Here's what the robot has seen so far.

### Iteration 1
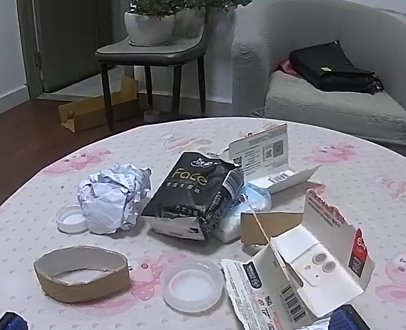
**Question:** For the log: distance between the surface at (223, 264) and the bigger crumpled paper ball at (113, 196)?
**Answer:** 9.8cm


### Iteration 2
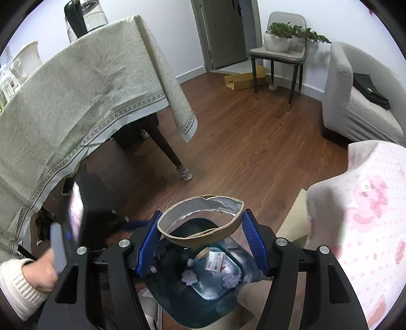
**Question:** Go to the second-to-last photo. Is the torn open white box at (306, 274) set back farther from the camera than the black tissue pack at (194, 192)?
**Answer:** no

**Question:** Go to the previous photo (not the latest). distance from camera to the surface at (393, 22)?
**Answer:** 125.9cm

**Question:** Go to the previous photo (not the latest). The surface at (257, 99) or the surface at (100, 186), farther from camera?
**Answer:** the surface at (257, 99)

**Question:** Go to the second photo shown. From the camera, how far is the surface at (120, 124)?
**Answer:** 36.8cm

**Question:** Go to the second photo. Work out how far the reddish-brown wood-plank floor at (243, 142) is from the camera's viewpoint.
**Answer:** 87.9cm

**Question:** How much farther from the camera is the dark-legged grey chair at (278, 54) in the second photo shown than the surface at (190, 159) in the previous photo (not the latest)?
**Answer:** 44.9cm

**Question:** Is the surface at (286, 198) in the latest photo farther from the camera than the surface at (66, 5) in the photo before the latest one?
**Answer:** no

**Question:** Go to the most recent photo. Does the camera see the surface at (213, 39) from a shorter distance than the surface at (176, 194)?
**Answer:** no

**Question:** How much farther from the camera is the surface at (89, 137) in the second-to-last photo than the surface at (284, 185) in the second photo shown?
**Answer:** 108.8cm

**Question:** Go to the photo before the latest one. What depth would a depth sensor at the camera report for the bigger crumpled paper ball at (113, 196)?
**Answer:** 27.4cm

